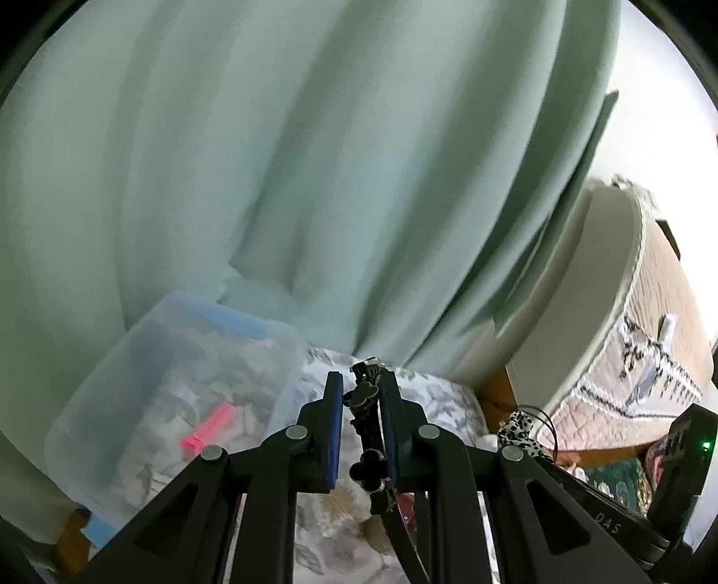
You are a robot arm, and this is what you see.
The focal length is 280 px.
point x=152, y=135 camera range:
23.2 cm
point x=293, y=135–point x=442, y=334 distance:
42.0 cm
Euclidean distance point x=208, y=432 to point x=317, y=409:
31.6 cm
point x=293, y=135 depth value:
31.5 cm
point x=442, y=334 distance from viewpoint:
50.1 cm
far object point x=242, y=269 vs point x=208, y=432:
point x=242, y=269
